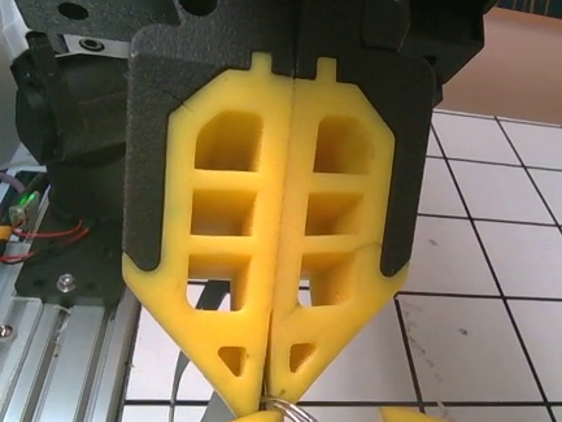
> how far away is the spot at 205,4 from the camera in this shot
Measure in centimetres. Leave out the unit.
8.9
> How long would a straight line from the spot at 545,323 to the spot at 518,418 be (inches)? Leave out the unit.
4.1
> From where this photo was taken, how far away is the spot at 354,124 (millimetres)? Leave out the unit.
91
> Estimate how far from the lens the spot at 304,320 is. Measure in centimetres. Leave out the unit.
9.2
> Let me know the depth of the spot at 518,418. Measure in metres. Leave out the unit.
0.344
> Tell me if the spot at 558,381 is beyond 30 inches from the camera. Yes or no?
no
